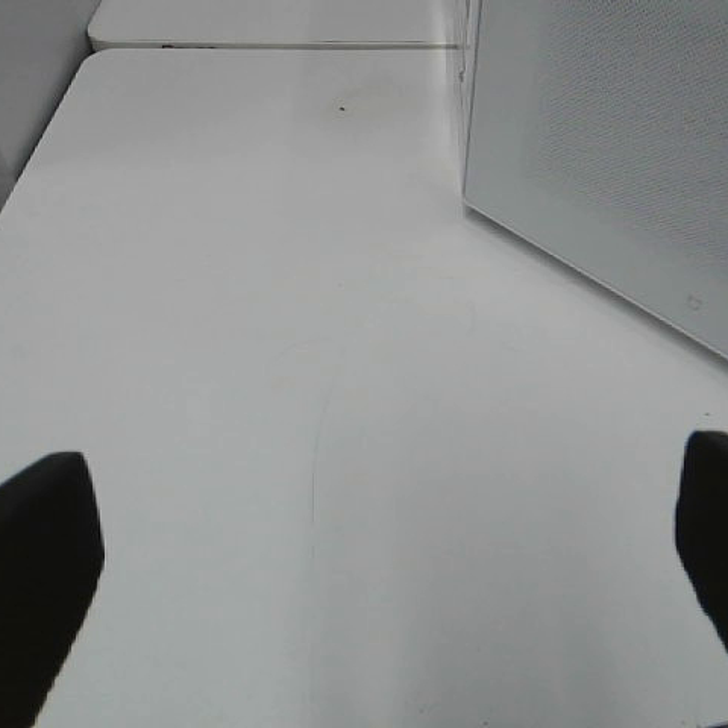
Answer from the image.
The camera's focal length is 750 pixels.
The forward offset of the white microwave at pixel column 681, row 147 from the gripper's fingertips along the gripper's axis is 26.5 cm.
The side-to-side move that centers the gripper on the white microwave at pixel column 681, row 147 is 14.4 cm right.
